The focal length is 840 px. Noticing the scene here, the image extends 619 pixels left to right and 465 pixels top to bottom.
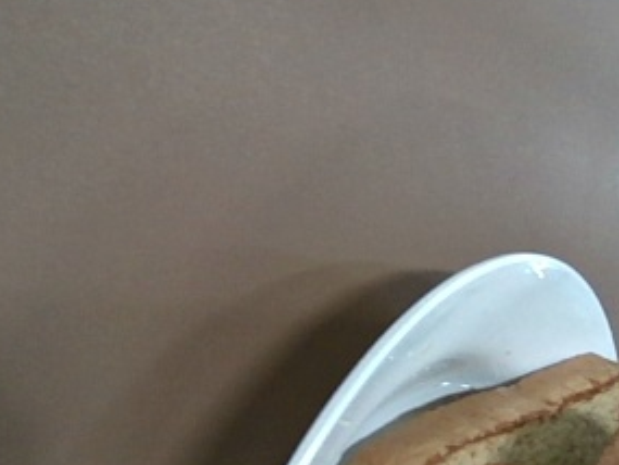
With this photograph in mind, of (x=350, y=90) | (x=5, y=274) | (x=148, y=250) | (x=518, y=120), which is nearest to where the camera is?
(x=5, y=274)

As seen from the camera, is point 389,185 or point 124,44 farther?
point 389,185

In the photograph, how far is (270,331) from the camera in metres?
0.198

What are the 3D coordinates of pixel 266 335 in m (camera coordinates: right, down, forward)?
(-0.010, 0.024, 0.197)

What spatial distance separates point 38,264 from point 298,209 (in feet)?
0.224

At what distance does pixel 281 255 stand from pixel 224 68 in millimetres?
46

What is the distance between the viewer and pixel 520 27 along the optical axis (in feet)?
0.884

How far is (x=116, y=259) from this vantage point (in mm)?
161

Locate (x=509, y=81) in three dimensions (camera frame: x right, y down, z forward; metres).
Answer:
(0.065, -0.049, 0.269)

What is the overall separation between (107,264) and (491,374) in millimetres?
140

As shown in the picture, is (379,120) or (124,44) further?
(379,120)

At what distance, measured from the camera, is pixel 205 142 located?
0.174 m

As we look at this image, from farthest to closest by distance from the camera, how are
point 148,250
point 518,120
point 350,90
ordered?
point 518,120, point 350,90, point 148,250

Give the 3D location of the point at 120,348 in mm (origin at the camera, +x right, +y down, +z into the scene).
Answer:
(-36, 22, 164)

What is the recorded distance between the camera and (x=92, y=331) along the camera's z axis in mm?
159

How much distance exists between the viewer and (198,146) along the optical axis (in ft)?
0.565

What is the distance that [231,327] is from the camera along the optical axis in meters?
0.187

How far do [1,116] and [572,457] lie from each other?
0.654 feet

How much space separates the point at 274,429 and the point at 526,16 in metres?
0.157

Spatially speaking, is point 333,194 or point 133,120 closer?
point 133,120

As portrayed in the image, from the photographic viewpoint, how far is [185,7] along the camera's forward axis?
0.165 metres

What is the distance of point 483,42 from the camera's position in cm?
25.3

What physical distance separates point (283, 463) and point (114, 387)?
0.199 feet
